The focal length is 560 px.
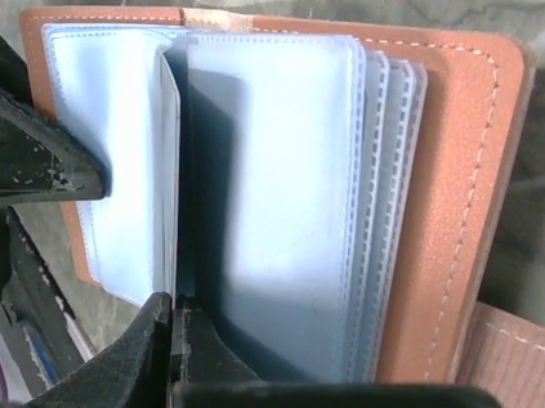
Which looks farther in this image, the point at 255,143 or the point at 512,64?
the point at 255,143

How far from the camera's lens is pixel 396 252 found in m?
0.10

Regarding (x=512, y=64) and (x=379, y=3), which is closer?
(x=512, y=64)

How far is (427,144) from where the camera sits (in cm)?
9.4

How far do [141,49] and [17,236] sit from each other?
231 millimetres

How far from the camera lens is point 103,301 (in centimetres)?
24.2

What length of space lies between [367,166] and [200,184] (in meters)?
0.05

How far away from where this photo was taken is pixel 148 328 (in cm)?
11.0

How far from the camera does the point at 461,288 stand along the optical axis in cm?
9.4

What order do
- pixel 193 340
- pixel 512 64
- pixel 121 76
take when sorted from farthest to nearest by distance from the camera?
pixel 121 76, pixel 193 340, pixel 512 64

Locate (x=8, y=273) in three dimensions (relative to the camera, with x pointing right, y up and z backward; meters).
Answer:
(-0.185, -0.048, -0.369)

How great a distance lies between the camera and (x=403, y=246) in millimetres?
101

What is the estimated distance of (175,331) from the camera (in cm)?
11.1

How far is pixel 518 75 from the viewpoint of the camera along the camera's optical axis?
82 millimetres

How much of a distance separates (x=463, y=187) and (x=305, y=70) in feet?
0.11

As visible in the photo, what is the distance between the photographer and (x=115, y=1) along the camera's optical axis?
19.0 cm

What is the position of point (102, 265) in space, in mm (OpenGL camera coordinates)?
(-63, -23, -201)

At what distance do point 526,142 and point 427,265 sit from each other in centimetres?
2.4

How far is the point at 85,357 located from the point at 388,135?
0.23 m

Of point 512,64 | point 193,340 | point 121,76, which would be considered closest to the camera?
point 512,64

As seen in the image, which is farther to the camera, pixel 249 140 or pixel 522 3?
pixel 249 140

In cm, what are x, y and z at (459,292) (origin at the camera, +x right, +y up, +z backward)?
(3.0, -1.5, -9.4)
